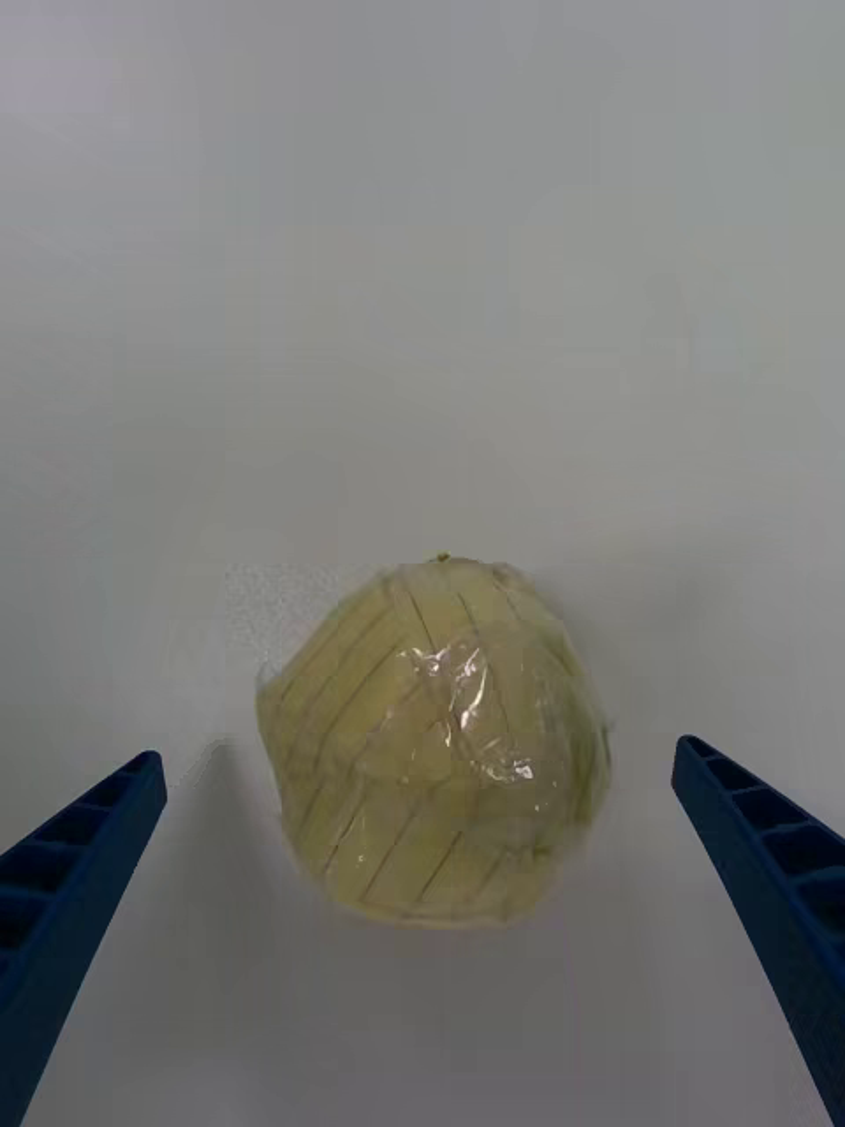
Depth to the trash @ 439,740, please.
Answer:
approximately 0.107 m
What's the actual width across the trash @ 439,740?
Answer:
approximately 0.059 m
